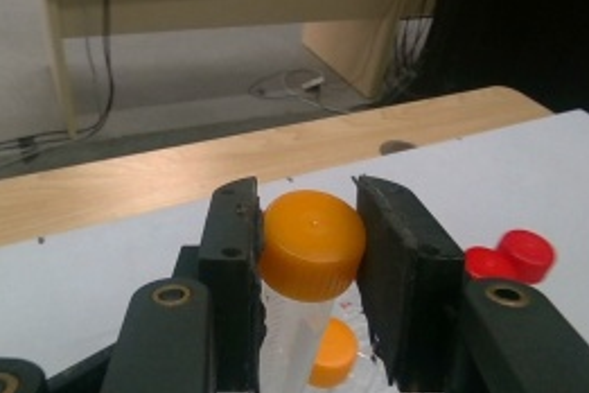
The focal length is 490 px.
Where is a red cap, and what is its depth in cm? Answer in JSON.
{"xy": [524, 247], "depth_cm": 19.0}
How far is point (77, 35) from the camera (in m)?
1.389
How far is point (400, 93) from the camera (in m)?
1.606
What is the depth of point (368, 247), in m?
0.103
